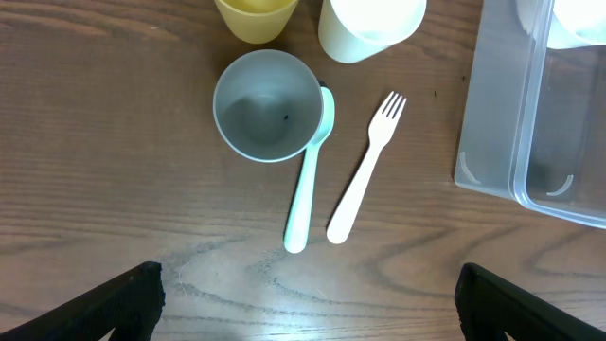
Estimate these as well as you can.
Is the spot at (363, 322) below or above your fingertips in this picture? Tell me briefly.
The spot at (363, 322) appears below the fingertips in the picture.
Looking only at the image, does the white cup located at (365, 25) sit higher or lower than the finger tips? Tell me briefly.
In the image, the white cup located at (365, 25) appears higher than the finger tips.
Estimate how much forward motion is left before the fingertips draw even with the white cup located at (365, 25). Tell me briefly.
It's 0.172 meters.
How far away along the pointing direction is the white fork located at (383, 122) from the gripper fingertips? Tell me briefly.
0.230 meters from the fingertips.
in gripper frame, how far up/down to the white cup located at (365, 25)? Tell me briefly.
You'd move 0.070 meters up.
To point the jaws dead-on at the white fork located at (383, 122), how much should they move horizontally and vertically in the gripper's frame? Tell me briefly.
You'd move 0.080 meters right and 0.020 meters down.
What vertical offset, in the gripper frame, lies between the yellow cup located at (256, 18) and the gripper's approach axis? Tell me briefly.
Should be 0.074 meters up.
